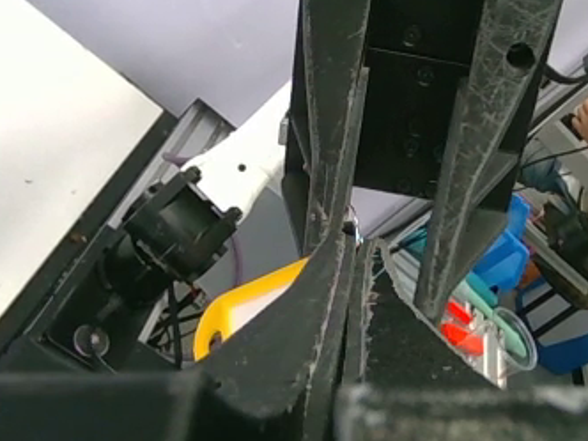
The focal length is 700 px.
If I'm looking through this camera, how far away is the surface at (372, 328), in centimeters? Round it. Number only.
9

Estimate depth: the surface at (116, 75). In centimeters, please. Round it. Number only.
83

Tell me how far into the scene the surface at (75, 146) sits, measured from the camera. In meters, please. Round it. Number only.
0.73

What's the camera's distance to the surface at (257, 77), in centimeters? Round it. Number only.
85

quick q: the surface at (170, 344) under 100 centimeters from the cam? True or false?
True

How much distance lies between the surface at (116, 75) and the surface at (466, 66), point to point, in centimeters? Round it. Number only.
69

